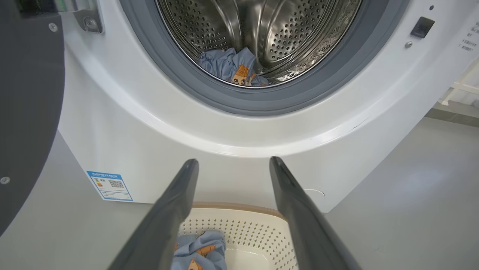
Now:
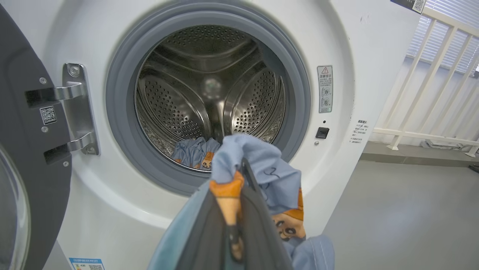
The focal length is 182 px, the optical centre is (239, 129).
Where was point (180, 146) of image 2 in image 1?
[205, 58]
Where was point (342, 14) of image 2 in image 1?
out of view
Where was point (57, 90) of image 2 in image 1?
out of view
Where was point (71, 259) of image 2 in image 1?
[89, 173]
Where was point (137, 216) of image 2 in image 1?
[157, 124]
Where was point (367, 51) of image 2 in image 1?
out of view
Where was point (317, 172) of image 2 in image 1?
[394, 90]
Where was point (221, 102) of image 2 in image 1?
[259, 5]
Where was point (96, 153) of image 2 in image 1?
[99, 29]
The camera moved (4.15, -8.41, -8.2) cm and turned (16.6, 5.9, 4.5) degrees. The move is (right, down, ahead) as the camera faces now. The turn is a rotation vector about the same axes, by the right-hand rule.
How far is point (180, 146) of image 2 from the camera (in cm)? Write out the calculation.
In image 1: (205, 58)
Lens distortion: small
With the camera's turn undone = (205, 58) rotated by (-16.6, -5.9, -4.5) degrees = (185, 116)
Parallax in y = 116 - 146 = -30 px
Pixels from centre = 116 - 129 = -13 px
Depth = (focal length * move down - pixels from centre * move ahead) / parallax = (182 * (-8.41) - (-13) * (-8.2)) / (-30) = (-1530.62 - 106.6) / (-30) = -1637.22 / (-30) = 54.6 cm
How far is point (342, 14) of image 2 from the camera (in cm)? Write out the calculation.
In image 1: out of view, so can't triangulate
Depth by eye ≈ 25.2 cm
